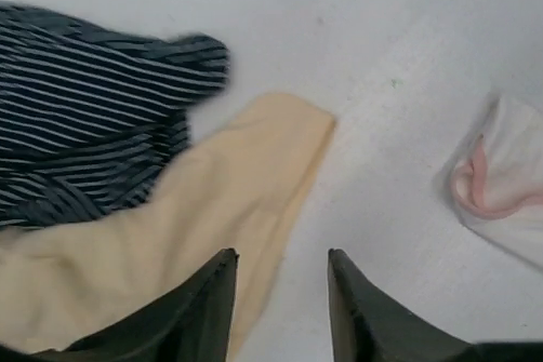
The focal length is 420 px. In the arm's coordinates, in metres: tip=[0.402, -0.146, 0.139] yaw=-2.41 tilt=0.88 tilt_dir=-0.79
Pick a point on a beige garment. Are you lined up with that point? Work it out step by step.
Beige garment: at (36, 291)
Going straight down, the gripper lands at: (303, 230)
Offset right in the image: about -0.163 m
Offset up in the image: about -0.036 m
Image right, in the arm's axes = (cos(yaw), sin(yaw)) = (cos(-2.41), sin(-2.41)) = (-0.744, -0.668)
Image up, in the arm's axes = (-sin(yaw), cos(yaw)) = (0.668, -0.744)
Move = offset right * image right + offset up * image up = -0.163 * (-0.744, -0.668) + (-0.036) * (0.668, -0.744) = (0.097, 0.136) m
New position = tip + move = (0.402, -0.146) + (0.097, 0.136) = (0.499, -0.010) m
Distance to move = sqrt(0.097^2 + 0.136^2) = 0.167 m
Lined up (within 0.02 m)? 0.167 >= 0.02, so no
